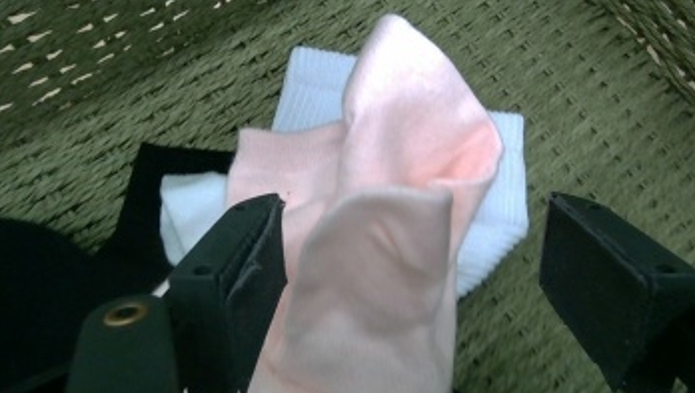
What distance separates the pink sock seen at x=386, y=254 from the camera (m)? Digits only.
0.118
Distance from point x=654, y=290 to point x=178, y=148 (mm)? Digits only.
175
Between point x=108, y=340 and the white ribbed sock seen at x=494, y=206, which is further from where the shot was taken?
white ribbed sock seen at x=494, y=206
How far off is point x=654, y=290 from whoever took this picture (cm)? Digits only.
6.4
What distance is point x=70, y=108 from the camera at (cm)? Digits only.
19.7
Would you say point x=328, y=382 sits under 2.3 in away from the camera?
no
